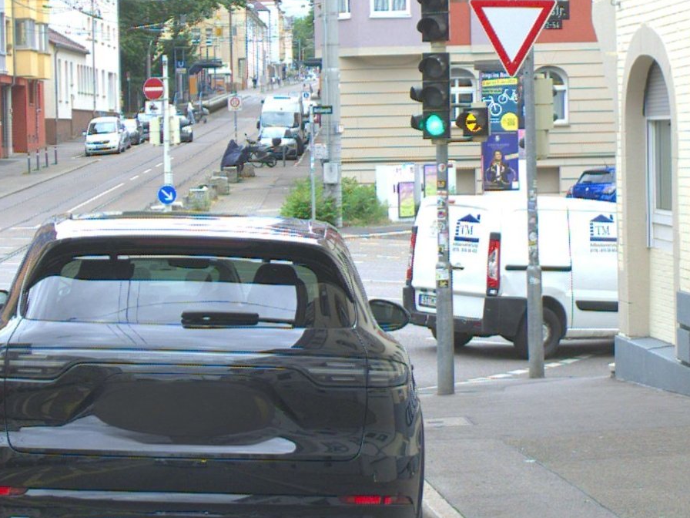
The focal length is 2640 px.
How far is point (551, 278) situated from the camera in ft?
90.8

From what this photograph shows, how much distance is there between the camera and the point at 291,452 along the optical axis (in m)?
10.2

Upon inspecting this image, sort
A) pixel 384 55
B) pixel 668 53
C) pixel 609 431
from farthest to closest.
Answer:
pixel 384 55
pixel 668 53
pixel 609 431

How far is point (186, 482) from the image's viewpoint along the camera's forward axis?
32.2ft

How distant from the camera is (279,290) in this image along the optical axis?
1006cm

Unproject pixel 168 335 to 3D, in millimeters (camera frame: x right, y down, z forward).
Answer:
(-671, 289, 9990)

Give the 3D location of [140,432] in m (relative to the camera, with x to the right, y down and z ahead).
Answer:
(-0.78, 0.65, 9.98)

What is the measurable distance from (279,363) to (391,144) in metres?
69.1

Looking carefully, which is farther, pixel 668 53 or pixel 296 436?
pixel 668 53

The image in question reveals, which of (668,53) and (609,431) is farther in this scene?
(668,53)

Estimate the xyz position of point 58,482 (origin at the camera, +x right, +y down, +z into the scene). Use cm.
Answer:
(-109, 84, 998)

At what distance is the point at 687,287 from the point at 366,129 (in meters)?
54.6

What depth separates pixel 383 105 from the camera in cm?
7888

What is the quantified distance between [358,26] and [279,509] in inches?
2173

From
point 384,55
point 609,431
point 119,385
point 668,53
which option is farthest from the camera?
point 384,55

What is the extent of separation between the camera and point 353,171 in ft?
211

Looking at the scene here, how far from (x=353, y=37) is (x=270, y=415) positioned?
181 ft

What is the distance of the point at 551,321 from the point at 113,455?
18.1m

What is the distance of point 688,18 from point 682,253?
2.69 m

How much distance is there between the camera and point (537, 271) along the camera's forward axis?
104 feet

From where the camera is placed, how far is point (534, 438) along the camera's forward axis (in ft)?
64.9

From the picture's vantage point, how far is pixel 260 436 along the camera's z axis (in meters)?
9.94
